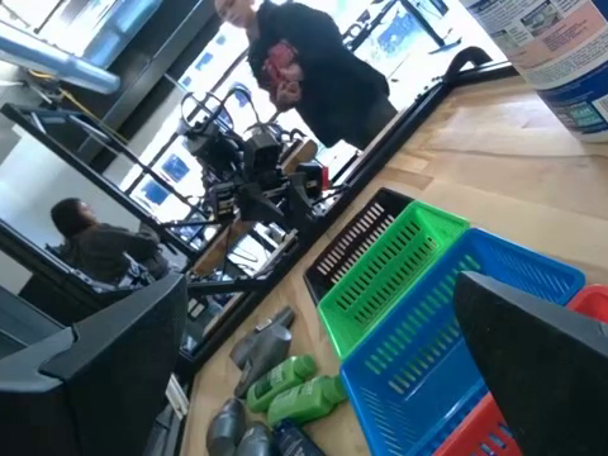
**Question:** What distance separates the spot at pixel (461, 166) from the camera?
A. 53.9 centimeters B. 224.4 centimeters C. 26.4 centimeters D. 109.9 centimeters
**Answer:** A

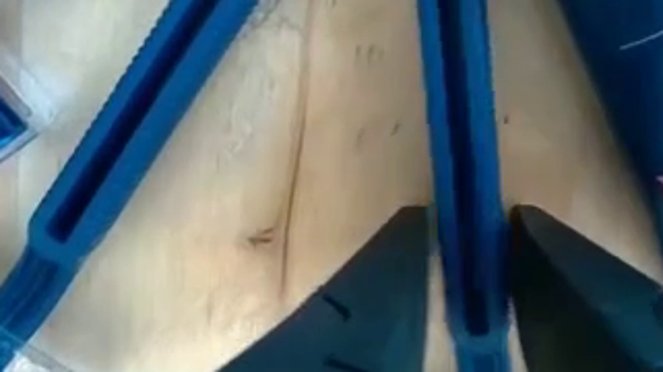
**Question:** What distance separates the spot at pixel (564, 238) from the camera?
A. 9.1 centimeters B. 19.2 centimeters
**Answer:** A

